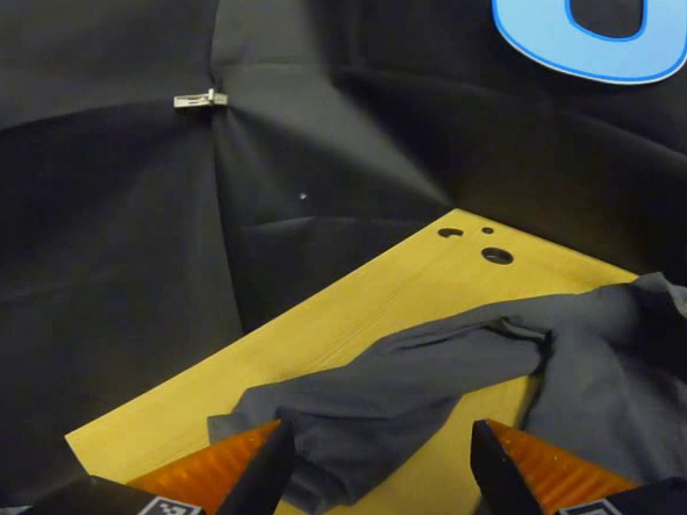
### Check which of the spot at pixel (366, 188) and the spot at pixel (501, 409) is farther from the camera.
The spot at pixel (366, 188).

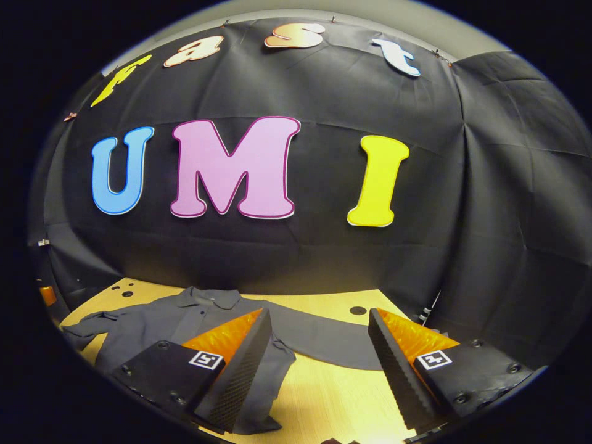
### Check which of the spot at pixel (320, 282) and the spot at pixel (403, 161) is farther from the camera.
The spot at pixel (320, 282).

